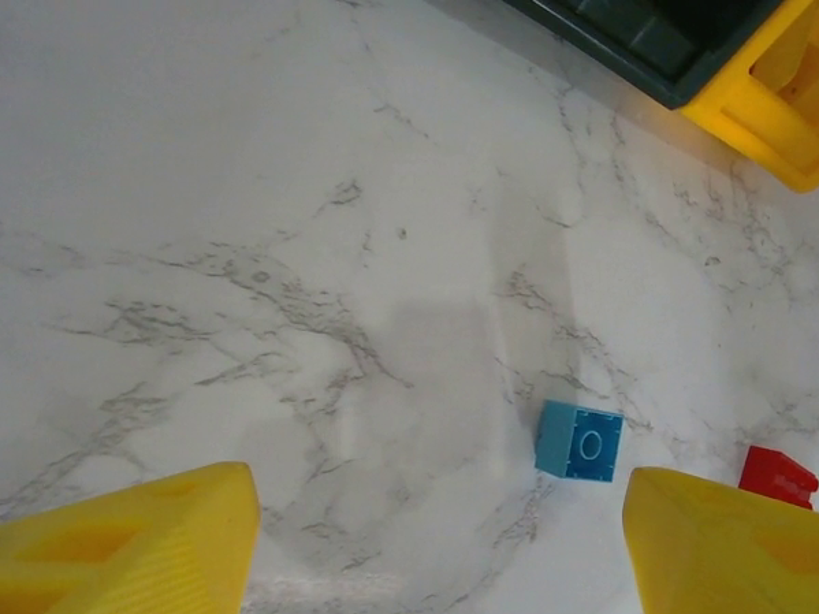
**Question:** With the photo rotated by two full turns, is the blue lego at pixel 580,442 to the right or left of the red lego at pixel 777,477?
**Answer:** Left

**Question:** After img = np.flipud(img), which side of the red lego at pixel 777,477 is the blue lego at pixel 580,442 on, right or left?
**Answer:** Left

